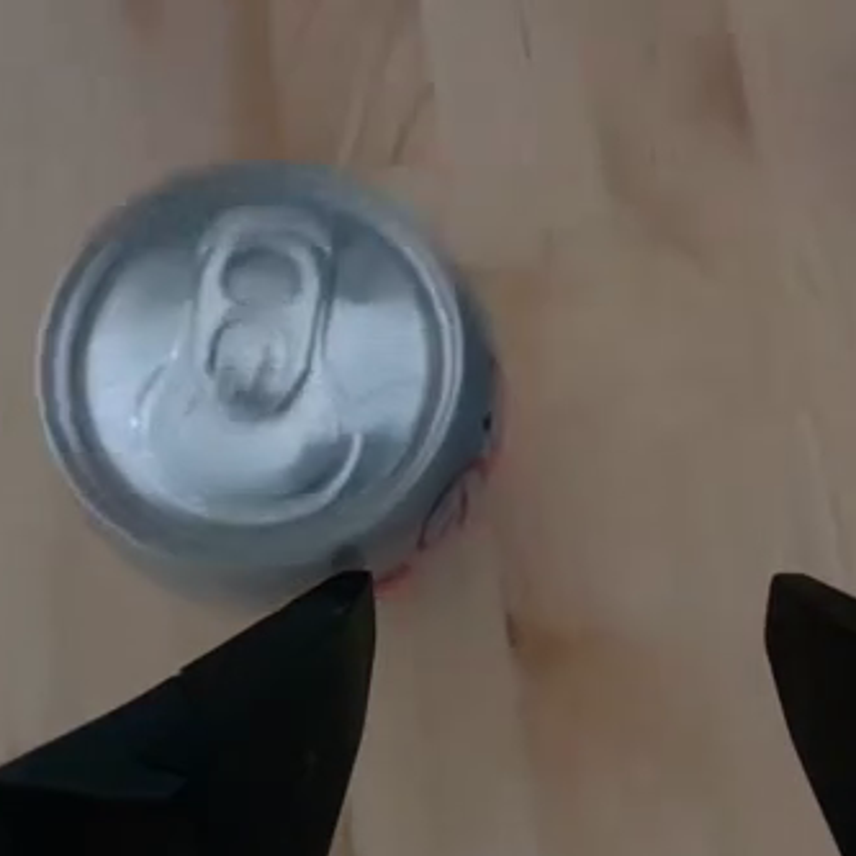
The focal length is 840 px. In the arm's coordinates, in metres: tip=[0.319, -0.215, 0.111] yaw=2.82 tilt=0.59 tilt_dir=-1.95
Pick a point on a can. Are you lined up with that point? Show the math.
Can: at (271, 363)
Spot straight below the gripper: (526, 647)
Offset right in the picture ≈ -0.040 m
Offset up in the picture ≈ 0.032 m
Picture right, in the arm's axes = (cos(yaw), sin(yaw)) = (cos(2.82), sin(2.82)) = (-0.949, 0.316)
Picture up, in the arm's axes = (-sin(yaw), cos(yaw)) = (-0.316, -0.949)
Move = offset right × picture right + offset up × picture up = -0.040 × (-0.949, 0.316) + 0.032 × (-0.316, -0.949) = (0.028, -0.043) m
Goal = tip + move = (0.319, -0.215) + (0.028, -0.043) = (0.347, -0.258) m
Distance to move = √(0.028² + (-0.043)²) = 0.051 m
Lined up (within 0.02 m)? 0.051 ≥ 0.02, so no
